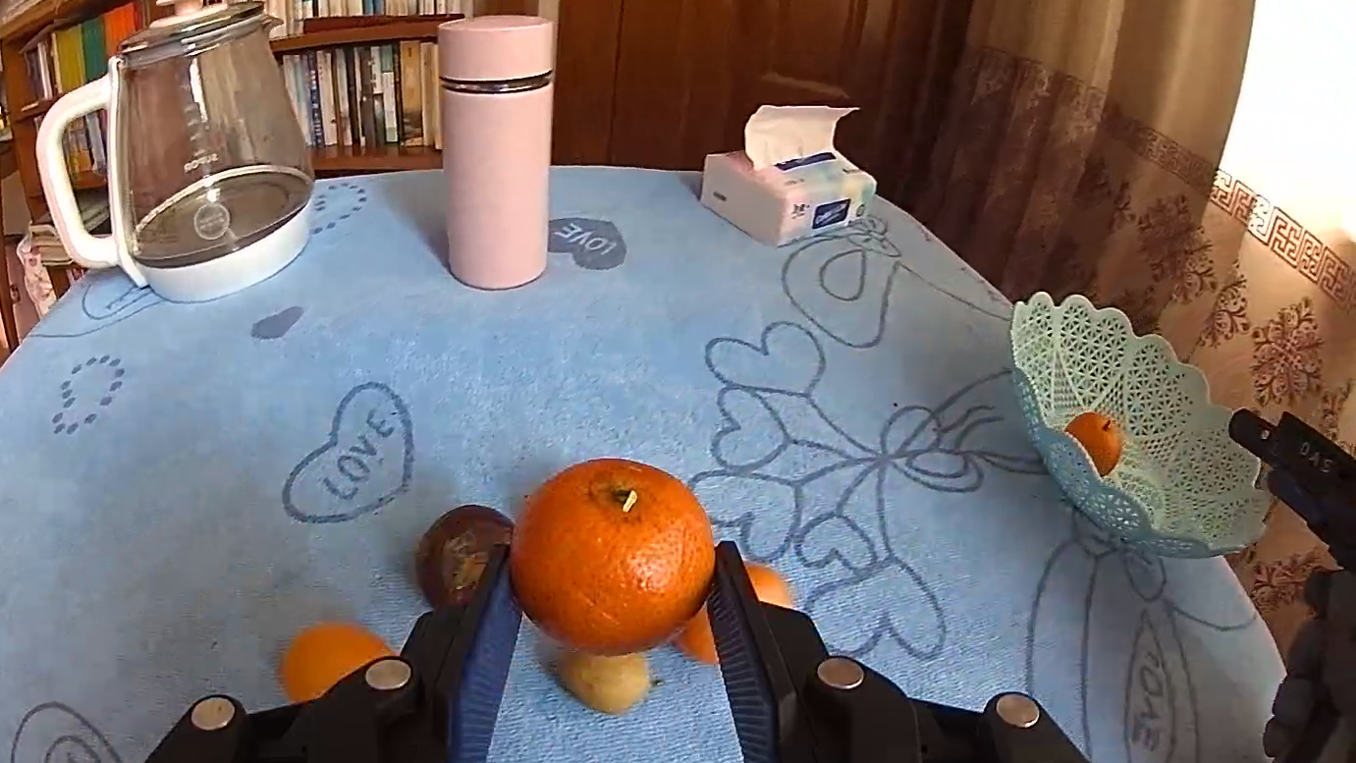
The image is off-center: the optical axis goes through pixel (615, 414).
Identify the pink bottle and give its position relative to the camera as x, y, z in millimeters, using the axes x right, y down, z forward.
-60, -175, 272
